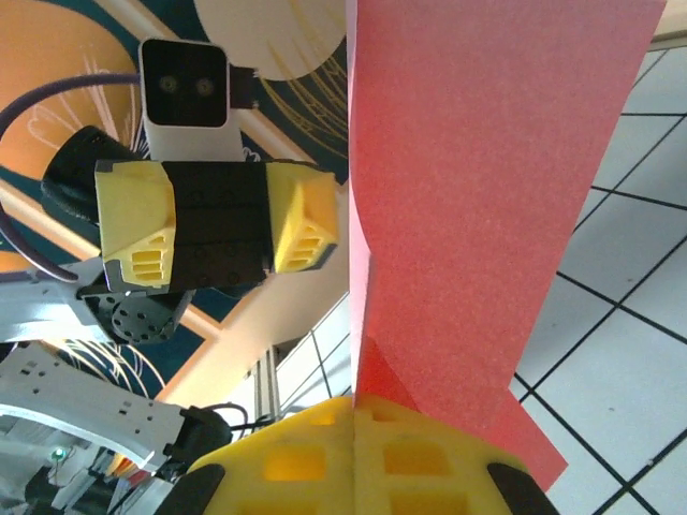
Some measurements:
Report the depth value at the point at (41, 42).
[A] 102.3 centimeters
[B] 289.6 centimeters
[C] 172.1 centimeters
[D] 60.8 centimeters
D
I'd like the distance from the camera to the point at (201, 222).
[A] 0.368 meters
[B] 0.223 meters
B
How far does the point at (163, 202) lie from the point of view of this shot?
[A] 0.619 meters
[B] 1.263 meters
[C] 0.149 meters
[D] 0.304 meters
C
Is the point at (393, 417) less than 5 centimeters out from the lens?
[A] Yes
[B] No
B
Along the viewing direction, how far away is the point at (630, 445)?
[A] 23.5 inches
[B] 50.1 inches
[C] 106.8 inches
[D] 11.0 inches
D
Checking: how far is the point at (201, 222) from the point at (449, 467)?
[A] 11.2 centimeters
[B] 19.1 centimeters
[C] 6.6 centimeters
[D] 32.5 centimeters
B
